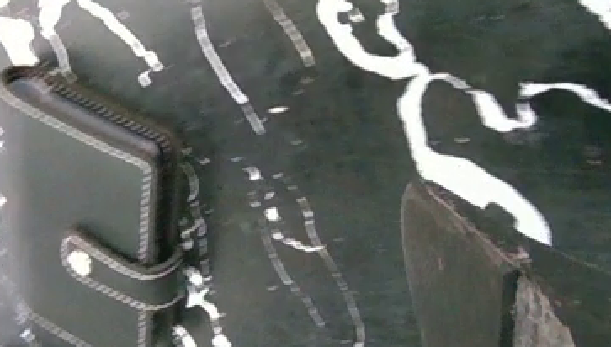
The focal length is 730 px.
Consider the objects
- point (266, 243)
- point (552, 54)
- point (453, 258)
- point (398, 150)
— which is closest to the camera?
point (453, 258)

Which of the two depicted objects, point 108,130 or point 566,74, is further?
point 108,130

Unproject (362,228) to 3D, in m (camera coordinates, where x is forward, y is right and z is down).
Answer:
(0.207, 0.015, 0.015)

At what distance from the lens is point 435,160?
18.4 centimetres

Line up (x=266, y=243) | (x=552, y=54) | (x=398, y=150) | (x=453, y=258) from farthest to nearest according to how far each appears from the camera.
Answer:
(x=266, y=243)
(x=398, y=150)
(x=552, y=54)
(x=453, y=258)

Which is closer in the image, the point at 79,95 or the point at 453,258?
the point at 453,258

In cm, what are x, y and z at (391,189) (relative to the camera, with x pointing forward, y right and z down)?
(19.5, 2.2, 0.4)

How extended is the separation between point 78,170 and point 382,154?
0.11 m

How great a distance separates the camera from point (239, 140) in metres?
0.22

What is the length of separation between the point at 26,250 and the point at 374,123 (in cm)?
16.0

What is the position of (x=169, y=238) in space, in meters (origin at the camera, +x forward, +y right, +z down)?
(0.242, -0.046, 0.021)

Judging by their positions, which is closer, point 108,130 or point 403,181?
point 403,181

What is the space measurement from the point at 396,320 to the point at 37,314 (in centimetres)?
15.6

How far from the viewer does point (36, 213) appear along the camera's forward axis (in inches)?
10.33

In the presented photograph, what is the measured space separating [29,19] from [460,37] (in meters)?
0.15

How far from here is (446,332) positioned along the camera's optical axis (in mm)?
124

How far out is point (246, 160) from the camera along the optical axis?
0.22 metres

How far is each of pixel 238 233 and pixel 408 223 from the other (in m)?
0.10

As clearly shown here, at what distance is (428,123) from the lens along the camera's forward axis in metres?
0.18

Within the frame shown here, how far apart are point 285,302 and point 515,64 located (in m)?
0.11

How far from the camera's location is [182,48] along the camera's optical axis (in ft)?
0.69

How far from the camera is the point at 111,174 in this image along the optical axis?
0.23m

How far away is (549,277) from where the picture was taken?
96 mm
